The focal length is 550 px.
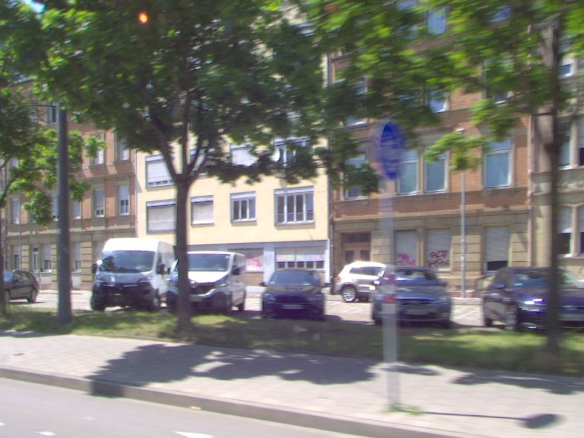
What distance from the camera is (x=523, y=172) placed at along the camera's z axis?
24154mm

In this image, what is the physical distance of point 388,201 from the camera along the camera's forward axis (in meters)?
27.1

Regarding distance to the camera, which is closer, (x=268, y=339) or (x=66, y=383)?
(x=66, y=383)

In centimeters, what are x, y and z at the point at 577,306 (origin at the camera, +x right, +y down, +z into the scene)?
(543, 160, 1058)

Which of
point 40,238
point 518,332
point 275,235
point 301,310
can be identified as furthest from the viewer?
point 40,238

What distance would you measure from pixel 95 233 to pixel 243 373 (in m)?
32.3

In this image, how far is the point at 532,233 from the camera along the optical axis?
23728 millimetres

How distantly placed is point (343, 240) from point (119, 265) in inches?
502

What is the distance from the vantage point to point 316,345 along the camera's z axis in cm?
972

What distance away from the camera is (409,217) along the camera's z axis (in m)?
26.4

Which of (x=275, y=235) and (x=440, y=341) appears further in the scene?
(x=275, y=235)

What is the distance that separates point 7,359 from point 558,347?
895 cm

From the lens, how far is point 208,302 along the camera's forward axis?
1546cm

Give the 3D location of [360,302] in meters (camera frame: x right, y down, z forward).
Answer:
(3.12, 3.64, 25.08)

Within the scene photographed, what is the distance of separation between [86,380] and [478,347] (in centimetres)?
629

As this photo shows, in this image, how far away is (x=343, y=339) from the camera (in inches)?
414

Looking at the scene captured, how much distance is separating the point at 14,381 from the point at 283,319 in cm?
713

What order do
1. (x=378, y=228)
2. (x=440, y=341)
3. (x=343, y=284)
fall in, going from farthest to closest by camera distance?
(x=378, y=228)
(x=343, y=284)
(x=440, y=341)

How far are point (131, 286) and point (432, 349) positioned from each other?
11019mm

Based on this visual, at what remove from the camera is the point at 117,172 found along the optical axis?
36.6 metres

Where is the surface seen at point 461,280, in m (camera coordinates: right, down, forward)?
(7.60, 2.68, 24.93)

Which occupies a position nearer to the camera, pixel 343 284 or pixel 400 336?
pixel 400 336

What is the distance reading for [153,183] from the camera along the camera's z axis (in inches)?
1394
